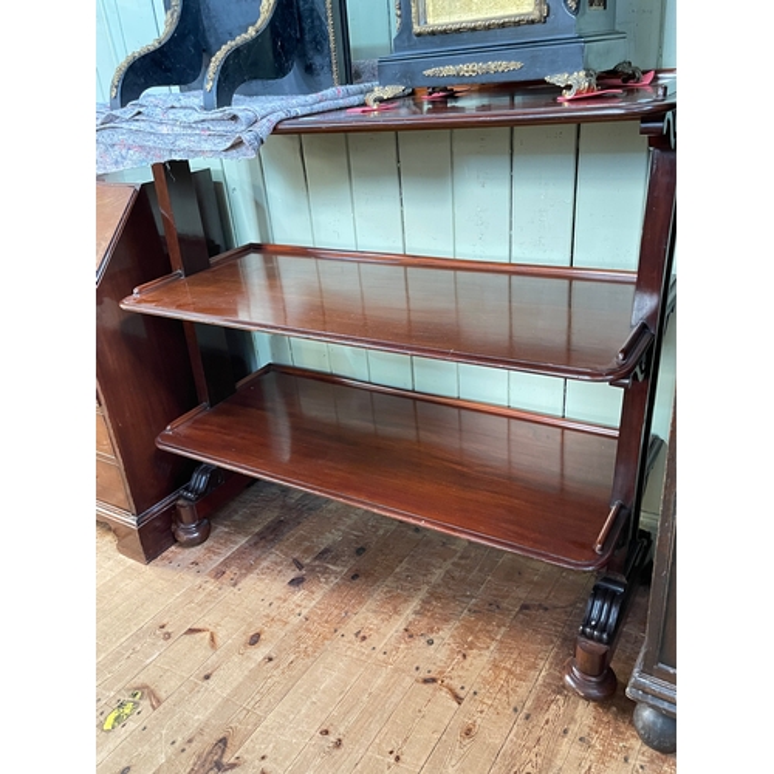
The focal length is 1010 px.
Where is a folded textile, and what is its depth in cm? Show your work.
Pixel: (202, 126)
Edge pixels: (96, 144), (375, 85)
Apparent size = sqrt((375 - 96)**2 + (144 - 85)**2) = 285 px
True size ~ 59.1 cm
Depth = focal length * true size / apparent size = 1010 * 59.1 / 285 = 209.4 cm
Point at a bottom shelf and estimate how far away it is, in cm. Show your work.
Pixel: (417, 458)
Edge pixels: (184, 415), (609, 502)
Apparent size = sqrt((609 - 184)**2 + (502 - 415)**2) = 434 px
True size ~ 102.2 cm
Depth = focal length * true size / apparent size = 1010 * 102.2 / 434 = 237.8 cm
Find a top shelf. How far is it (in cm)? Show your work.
Pixel: (494, 109)
Edge pixels: (274, 127), (674, 96)
Apparent size = sqrt((674 - 274)**2 + (127 - 96)**2) = 401 px
True size ~ 73.4 cm
Depth = focal length * true size / apparent size = 1010 * 73.4 / 401 = 184.9 cm
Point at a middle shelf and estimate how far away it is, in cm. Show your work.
Pixel: (418, 305)
Edge pixels: (140, 287), (646, 328)
Apparent size = sqrt((646 - 140)**2 + (328 - 287)**2) = 508 px
True size ~ 109.7 cm
Depth = focal length * true size / apparent size = 1010 * 109.7 / 508 = 218.1 cm
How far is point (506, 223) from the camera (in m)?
2.31
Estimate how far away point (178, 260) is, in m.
2.50
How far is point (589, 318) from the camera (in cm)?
205.4
